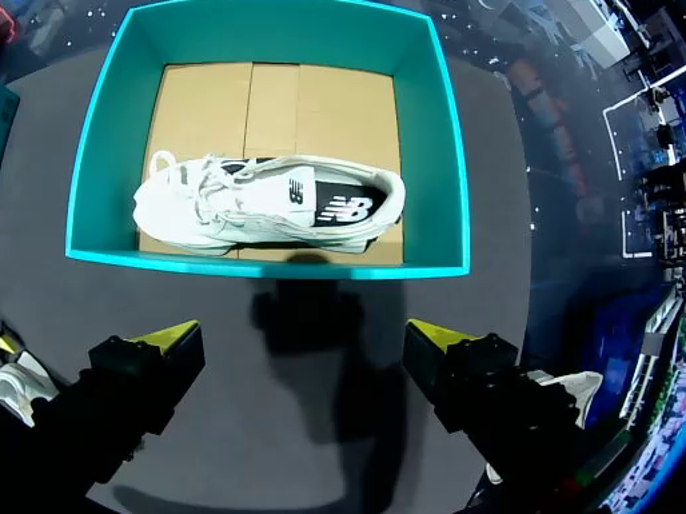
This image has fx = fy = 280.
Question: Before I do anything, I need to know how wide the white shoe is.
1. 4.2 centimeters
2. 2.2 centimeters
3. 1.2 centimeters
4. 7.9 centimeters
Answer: 4

